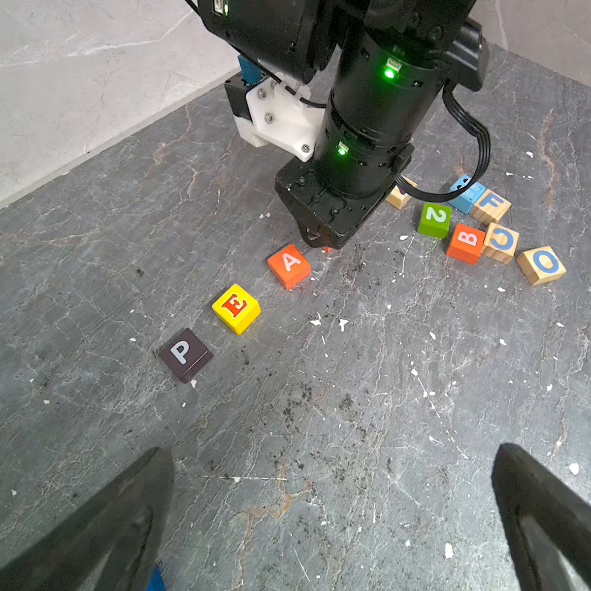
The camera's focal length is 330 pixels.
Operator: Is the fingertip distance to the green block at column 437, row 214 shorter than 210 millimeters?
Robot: no
